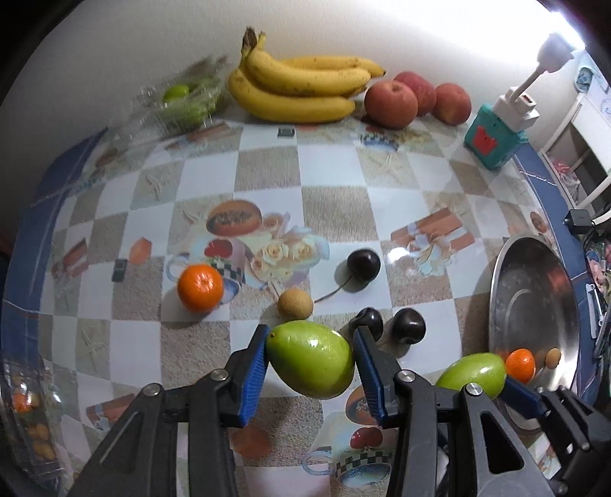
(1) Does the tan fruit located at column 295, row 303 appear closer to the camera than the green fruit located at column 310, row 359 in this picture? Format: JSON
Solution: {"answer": false}
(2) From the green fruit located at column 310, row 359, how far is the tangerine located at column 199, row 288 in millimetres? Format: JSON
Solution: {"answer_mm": 102}
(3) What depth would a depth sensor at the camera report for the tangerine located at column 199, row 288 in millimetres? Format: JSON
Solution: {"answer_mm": 154}
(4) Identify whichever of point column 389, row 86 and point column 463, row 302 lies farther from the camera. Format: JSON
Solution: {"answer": "point column 389, row 86"}
